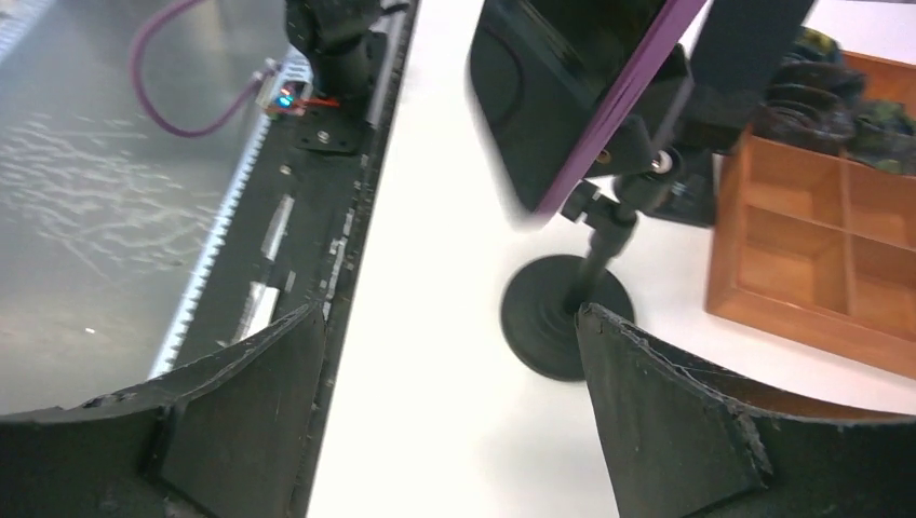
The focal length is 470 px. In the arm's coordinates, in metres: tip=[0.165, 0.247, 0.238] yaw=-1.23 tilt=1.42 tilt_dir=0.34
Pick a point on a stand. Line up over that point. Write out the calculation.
Stand: pixel (533, 317)
Going straight down, the gripper lands at: (442, 439)
Offset right in the picture ≈ 0.072 m
Offset up in the picture ≈ 0.092 m
Picture right, in the arm's axes = (cos(yaw), sin(yaw)) = (cos(-1.23), sin(-1.23)) = (0.334, -0.942)
Picture up, in the arm's axes = (-sin(yaw), cos(yaw)) = (0.942, 0.334)
Move = offset right × picture right + offset up × picture up = 0.072 × (0.334, -0.942) + 0.092 × (0.942, 0.334) = (0.111, -0.037) m
Goal = tip + move = (0.165, 0.247) + (0.111, -0.037) = (0.276, 0.210) m
Distance to move = √(0.111² + (-0.037)²) = 0.117 m
Lined up before moving (within 0.02 m)? 0.117 ≥ 0.02, so no
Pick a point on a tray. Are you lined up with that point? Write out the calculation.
Tray: pixel (812, 267)
Going straight down, the gripper lands at: (442, 439)
Offset right in the picture ≈ 0.331 m
Offset up in the picture ≈ 0.147 m
Picture right, in the arm's axes = (cos(yaw), sin(yaw)) = (cos(-1.23), sin(-1.23)) = (0.334, -0.942)
Picture up, in the arm's axes = (-sin(yaw), cos(yaw)) = (0.942, 0.334)
Move = offset right × picture right + offset up × picture up = 0.331 × (0.334, -0.942) + 0.147 × (0.942, 0.334) = (0.249, -0.263) m
Goal = tip + move = (0.165, 0.247) + (0.249, -0.263) = (0.414, -0.016) m
Distance to move = √(0.249² + (-0.263)²) = 0.362 m
Lined up (within 0.02 m)? 0.362 ≥ 0.02, so no
